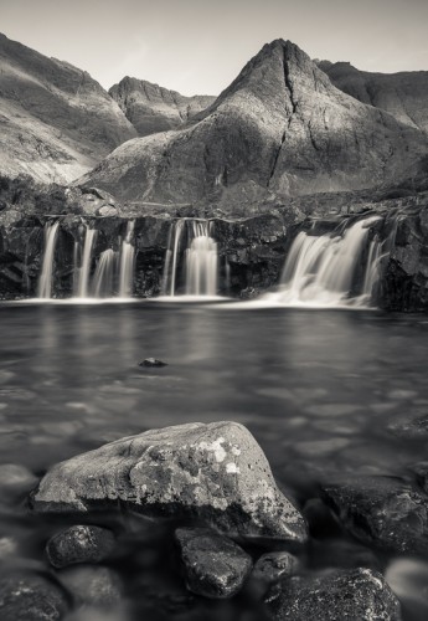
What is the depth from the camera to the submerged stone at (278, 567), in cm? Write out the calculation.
Opposite edges: (252, 572), (298, 562)
Physical size across the view ≈ 23.4 cm
Apparent size = √((298 - 252)² + (572 - 562)²) = 47 px
Focal length ≈ 490 px
Depth = focal length × physical size / apparent size = 490 × 23.4 / 47 = 244.0 cm
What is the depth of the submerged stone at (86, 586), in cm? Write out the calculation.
Opposite edges: (60, 581), (121, 581)
Physical size across the view ≈ 29.3 cm
Apparent size = 121 - 60 = 61 px
Depth = focal length × physical size / apparent size = 490 × 29.3 / 61 = 235.4 cm
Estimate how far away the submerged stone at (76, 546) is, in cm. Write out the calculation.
Opposite edges: (45, 551), (115, 539)
Physical size across the view ≈ 37.0 cm
Apparent size = √((115 - 45)² + (551 - 539)²) = 71 px
Depth = focal length × physical size / apparent size = 490 × 37.0 / 71 = 255.4 cm
